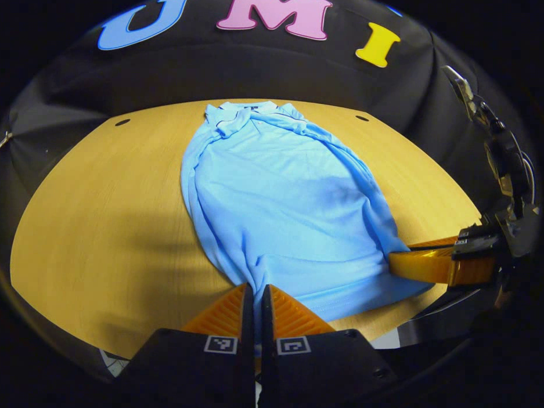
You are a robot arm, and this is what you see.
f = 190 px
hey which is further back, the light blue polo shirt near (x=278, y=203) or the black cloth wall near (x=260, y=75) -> black cloth wall
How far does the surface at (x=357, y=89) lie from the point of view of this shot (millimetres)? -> 551
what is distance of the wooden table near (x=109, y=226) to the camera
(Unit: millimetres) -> 161
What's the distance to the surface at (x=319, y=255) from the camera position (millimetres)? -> 169
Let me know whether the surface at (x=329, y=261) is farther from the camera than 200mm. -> no
